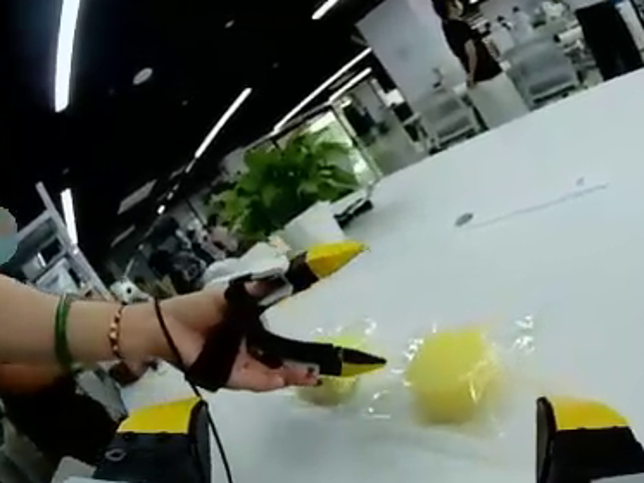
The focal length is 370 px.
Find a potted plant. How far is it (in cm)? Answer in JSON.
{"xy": [287, 185], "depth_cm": 85.7}
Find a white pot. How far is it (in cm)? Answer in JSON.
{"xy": [313, 228], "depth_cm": 90.2}
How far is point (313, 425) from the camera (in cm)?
36.8
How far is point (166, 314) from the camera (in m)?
0.280
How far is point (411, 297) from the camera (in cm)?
49.6
